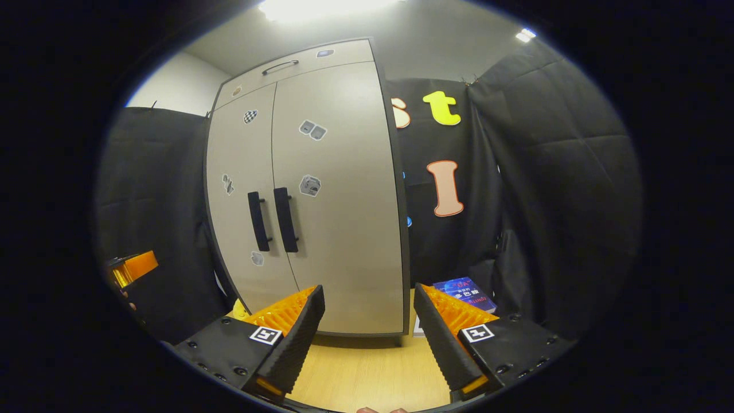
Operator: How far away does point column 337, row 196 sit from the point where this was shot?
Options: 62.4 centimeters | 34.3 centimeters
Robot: 34.3 centimeters
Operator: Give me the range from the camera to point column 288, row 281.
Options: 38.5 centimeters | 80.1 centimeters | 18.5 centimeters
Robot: 38.5 centimeters
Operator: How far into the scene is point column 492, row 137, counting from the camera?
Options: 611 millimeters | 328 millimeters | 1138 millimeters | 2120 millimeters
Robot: 611 millimeters
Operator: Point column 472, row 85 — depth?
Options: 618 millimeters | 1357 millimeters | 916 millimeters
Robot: 618 millimeters
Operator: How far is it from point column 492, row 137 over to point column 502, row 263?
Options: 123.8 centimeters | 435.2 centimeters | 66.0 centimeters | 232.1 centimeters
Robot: 66.0 centimeters
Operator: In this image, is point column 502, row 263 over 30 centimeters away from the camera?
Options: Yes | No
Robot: Yes
